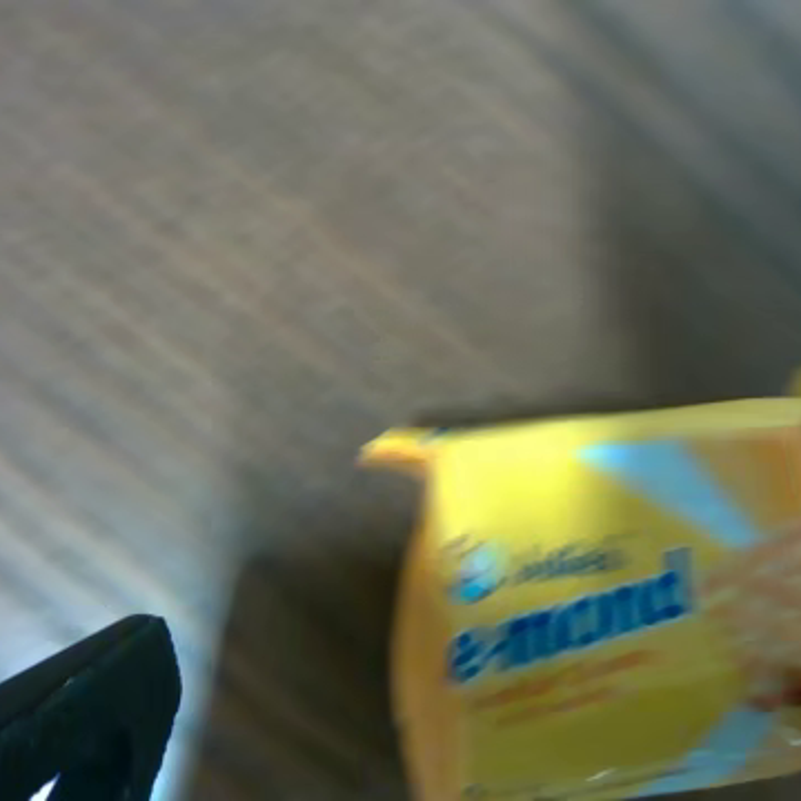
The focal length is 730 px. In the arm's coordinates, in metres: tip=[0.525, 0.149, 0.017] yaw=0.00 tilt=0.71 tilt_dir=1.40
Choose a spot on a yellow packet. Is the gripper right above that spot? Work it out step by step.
Yellow packet: at (633, 608)
Spot straight below the gripper: (490, 654)
Offset right in the image ≈ 0.020 m
Offset up in the image ≈ 0.006 m
Image right, in the arm's axes = (cos(yaw), sin(yaw)) = (cos(0.00), sin(0.00)) = (1.000, 0.000)
Image up, in the arm's axes = (-sin(yaw), cos(yaw)) = (0.000, 1.000)
Move = offset right × image right + offset up × image up = 0.020 × (1.000, 0.000) + 0.006 × (0.000, 1.000) = (0.020, 0.006) m
Goal = tip + move = (0.525, 0.149) + (0.020, 0.006) = (0.545, 0.155) m
Distance to move = √(0.020² + 0.006²) = 0.021 m
Lined up (within 0.02 m)? 0.021 ≥ 0.02, so no
